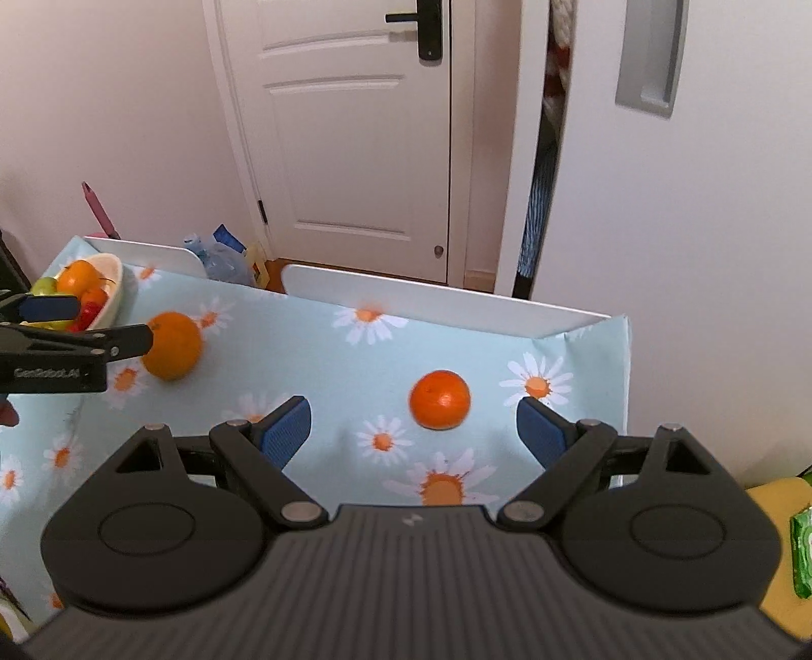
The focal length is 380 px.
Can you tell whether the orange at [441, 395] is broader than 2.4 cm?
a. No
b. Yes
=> b
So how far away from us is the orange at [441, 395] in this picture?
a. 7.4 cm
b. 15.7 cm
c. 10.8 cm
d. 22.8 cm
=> d
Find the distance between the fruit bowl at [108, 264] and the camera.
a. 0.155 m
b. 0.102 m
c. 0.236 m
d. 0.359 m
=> d
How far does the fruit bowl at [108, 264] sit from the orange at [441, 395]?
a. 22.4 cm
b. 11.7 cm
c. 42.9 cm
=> c
